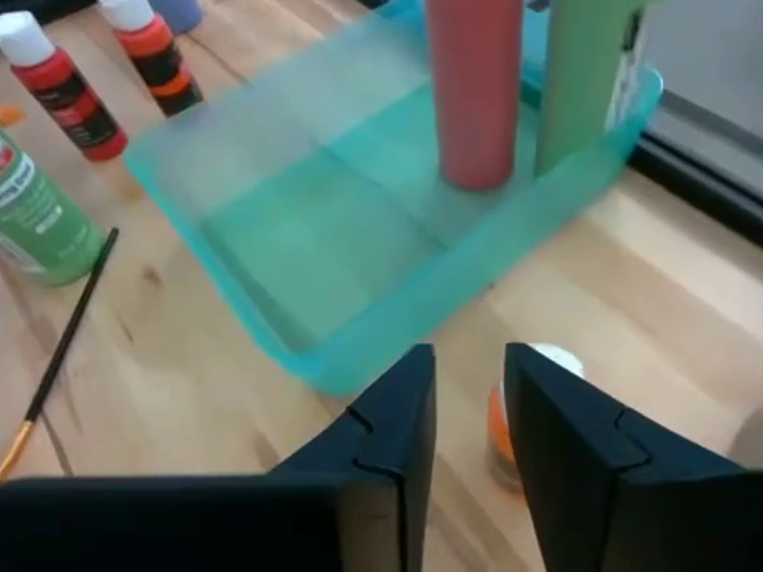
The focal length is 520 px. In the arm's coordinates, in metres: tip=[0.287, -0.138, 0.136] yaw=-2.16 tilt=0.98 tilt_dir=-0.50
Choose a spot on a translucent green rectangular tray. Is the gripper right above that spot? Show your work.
Translucent green rectangular tray: at (323, 272)
Spot straight below the gripper: (498, 512)
Error right in the image ≈ -0.094 m
Error up in the image ≈ 0.134 m
Image right, in the arm's axes = (cos(yaw), sin(yaw)) = (cos(-2.16), sin(-2.16)) = (-0.556, -0.831)
Image up, in the arm's axes = (-sin(yaw), cos(yaw)) = (0.831, -0.556)
Move = error right * image right + error up * image up = -0.094 * (-0.556, -0.831) + 0.134 * (0.831, -0.556) = (0.164, 0.004) m
Target = tip + move = (0.287, -0.138) + (0.164, 0.004) = (0.451, -0.134) m
Distance to move = sqrt(0.164^2 + 0.004^2) = 0.164 m
Lined up (within 0.02 m)? 0.164 >= 0.02, so no
